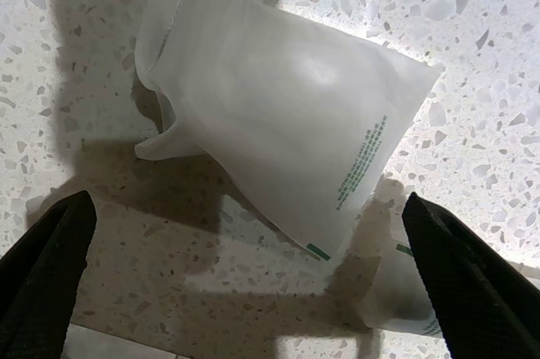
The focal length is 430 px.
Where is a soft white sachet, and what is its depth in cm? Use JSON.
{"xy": [280, 126], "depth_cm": 11.4}
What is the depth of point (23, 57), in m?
0.132
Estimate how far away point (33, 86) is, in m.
0.135
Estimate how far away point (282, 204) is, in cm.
12.8
